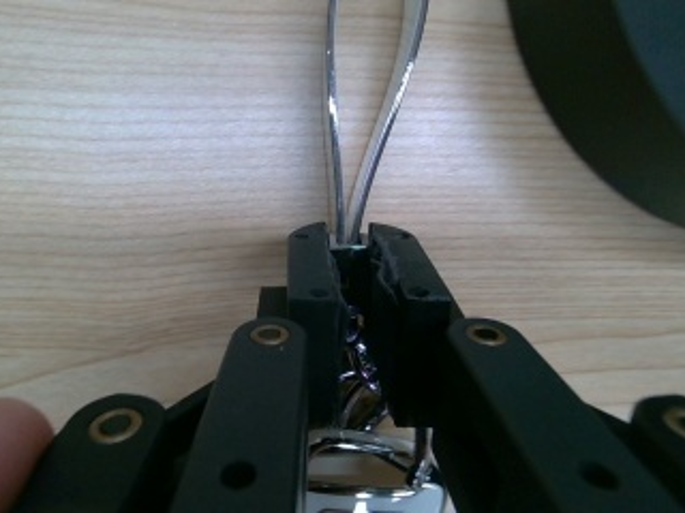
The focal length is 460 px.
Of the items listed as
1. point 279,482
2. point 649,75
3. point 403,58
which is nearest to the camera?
point 279,482

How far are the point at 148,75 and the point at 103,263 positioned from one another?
0.046 m

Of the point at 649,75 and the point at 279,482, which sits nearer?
the point at 279,482

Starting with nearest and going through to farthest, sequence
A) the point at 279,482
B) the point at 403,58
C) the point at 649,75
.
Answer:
the point at 279,482 < the point at 649,75 < the point at 403,58

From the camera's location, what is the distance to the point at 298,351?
6.8 cm

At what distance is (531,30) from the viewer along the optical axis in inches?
4.50

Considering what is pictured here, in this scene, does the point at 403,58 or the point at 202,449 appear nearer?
the point at 202,449

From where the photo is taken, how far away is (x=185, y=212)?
108mm

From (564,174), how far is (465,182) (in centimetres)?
2.7

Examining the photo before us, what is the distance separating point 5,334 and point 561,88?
14.4cm

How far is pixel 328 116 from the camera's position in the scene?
0.367 feet

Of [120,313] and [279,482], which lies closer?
[279,482]

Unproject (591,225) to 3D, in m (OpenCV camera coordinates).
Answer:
(0.065, -0.008, 0.128)

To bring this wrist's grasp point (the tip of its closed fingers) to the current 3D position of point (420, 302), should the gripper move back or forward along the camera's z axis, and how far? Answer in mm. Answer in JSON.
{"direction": "back", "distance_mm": 36}

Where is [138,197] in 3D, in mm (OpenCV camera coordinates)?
(-48, -14, 106)

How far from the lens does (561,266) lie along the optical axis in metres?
0.127

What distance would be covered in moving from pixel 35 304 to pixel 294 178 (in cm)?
6.8

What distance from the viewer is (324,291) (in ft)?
0.254

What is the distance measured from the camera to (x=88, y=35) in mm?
102

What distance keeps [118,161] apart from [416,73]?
7.5 cm

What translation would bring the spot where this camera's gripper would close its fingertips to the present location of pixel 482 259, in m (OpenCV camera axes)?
(0.036, -0.006, 0.010)

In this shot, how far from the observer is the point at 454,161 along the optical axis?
0.120 meters

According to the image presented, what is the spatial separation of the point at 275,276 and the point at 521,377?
2.49 inches

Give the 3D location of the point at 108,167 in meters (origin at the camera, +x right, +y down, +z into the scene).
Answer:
(-0.055, -0.021, 0.104)

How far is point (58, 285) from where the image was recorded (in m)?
0.103

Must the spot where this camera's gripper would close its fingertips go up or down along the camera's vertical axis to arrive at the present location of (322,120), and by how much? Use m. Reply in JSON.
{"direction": "up", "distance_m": 0.040}

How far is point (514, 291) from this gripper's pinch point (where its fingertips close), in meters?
0.046
